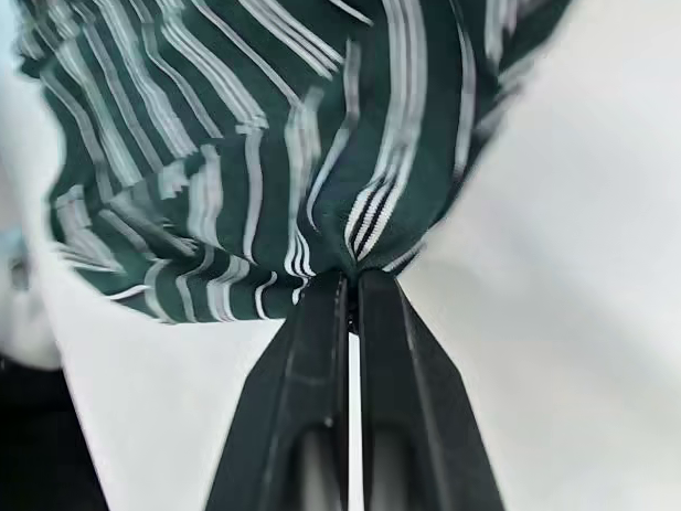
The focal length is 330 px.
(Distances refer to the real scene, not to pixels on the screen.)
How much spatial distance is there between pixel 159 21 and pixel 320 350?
220 millimetres

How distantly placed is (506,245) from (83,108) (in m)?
0.278

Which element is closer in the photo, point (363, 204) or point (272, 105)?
point (363, 204)

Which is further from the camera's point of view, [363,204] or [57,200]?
[57,200]

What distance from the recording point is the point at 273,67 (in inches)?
6.19

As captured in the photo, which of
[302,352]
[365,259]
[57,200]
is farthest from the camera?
[57,200]

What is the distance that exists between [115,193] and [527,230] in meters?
0.223

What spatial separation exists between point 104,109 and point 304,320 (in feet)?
0.785

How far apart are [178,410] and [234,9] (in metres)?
0.206

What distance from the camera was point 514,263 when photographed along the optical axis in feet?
0.381

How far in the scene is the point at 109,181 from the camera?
211 mm

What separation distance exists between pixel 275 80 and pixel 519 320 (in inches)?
5.65

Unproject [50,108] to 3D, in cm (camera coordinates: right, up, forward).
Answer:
(-21.5, 10.9, 25.2)

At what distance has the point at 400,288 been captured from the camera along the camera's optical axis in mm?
76

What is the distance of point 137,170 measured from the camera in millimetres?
203

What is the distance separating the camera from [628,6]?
0.112 m

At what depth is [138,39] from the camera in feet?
0.675

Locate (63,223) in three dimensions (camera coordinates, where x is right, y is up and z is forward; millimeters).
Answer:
(-184, 21, 225)

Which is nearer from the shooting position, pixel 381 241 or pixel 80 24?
pixel 381 241

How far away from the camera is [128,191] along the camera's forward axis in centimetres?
20.2

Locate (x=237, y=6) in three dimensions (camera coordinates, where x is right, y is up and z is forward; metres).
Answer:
(-0.048, 0.117, 0.163)

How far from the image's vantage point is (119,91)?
8.47 inches

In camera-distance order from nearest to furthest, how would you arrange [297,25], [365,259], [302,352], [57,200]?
[302,352]
[365,259]
[297,25]
[57,200]
